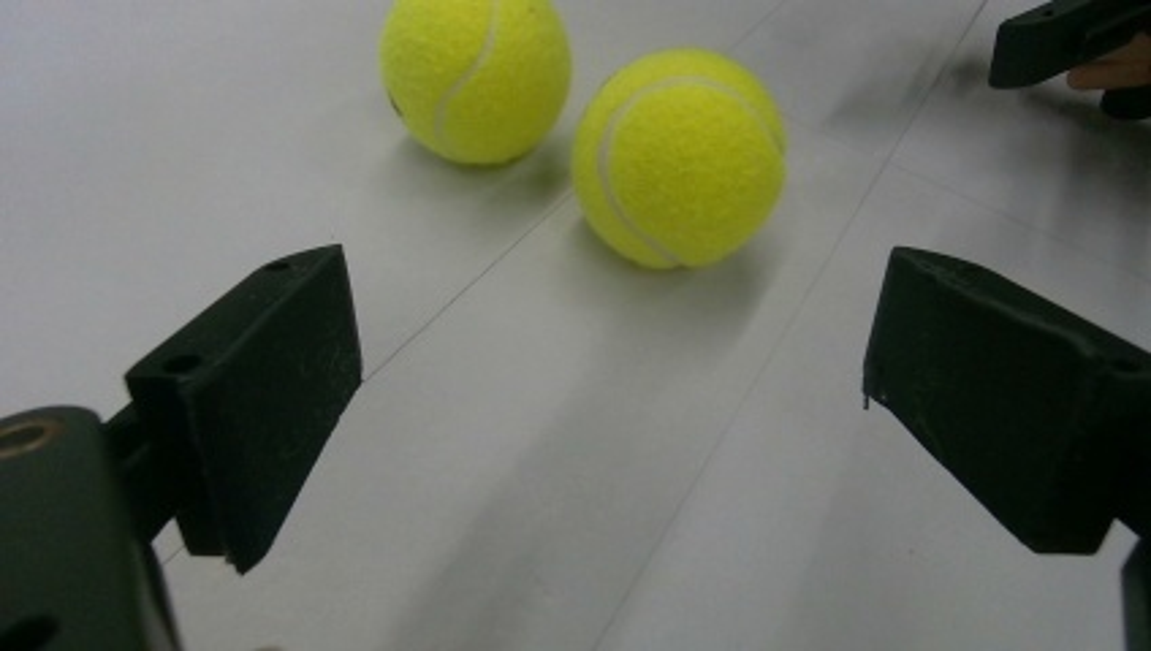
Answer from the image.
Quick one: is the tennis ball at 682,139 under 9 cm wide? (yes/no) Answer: yes
